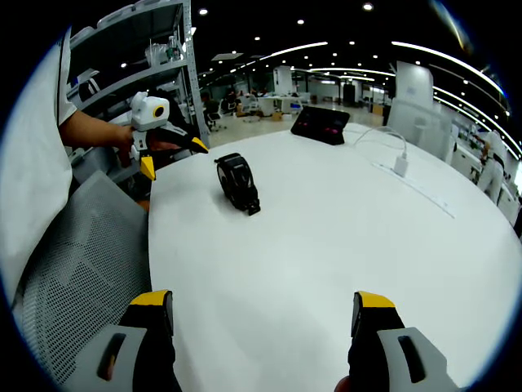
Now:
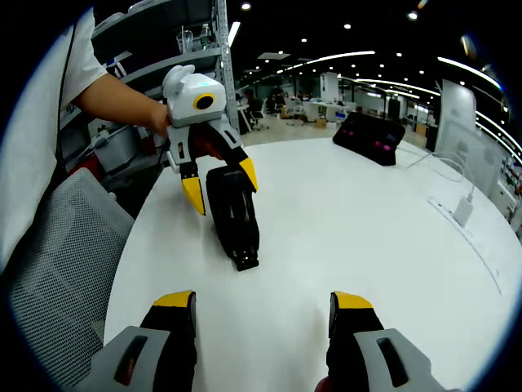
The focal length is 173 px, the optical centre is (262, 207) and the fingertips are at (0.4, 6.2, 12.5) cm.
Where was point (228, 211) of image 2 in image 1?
[234, 183]
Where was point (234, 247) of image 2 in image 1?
[243, 202]
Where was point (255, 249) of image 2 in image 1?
[257, 200]
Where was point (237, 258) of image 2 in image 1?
[247, 207]
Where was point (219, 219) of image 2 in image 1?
[229, 187]
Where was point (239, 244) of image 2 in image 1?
[247, 198]
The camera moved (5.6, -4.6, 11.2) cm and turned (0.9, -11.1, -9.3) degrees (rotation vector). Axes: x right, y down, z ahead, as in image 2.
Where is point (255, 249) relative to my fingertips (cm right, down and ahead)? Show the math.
Same point in image 1: (257, 200)
Lens distortion: small
Without the rotation = (257, 200) rotated by (-0.9, 11.1, 9.3) degrees = (292, 205)
Shift in y = 205 - 249 = -44 px
Pixels from centre = 205 - 207 = -2 px
Depth = (focal length · move down - pixels from centre · move ahead) / shift = (173 · (-4.6) - (-2) · 11.2) / (-44) = (-795.8 - (-22.4)) / (-44) = -773.4 / (-44) = 17.6 cm
Right of the camera ≈ -0.8 cm
Down from the camera ≈ 4.4 cm
Offset = (right, down, depth) - fingertips = (-0.8, 4.4, 17.6) - (0.4, 6.2, 12.5) = (-1.2, -1.8, 5.1) cm
Between the fingers? no
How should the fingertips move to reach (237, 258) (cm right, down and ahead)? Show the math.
Same point in image 1: (247, 207)
Lens distortion: small
Without the rotation = (247, 207) rotated by (-0.9, 11.1, 9.3) degrees = (280, 210)
Shift in y = 210 - 258 = -48 px
Pixels from centre = 210 - 207 = 3 px
Depth = (focal length · move down - pixels from centre · move ahead) / shift = (173 · (-4.6) - 3 · 11.2) / (-48) = (-795.8 - 33.6) / (-48) = -829.4 / (-48) = 17.3 cm
Right of the camera ≈ -2.6 cm
Down from the camera ≈ 5.3 cm
Offset = (right, down, depth) - fingertips = (-2.6, 5.3, 17.3) - (0.4, 6.2, 12.5) = (-3.0, -0.9, 4.8) cm
Between the fingers? no
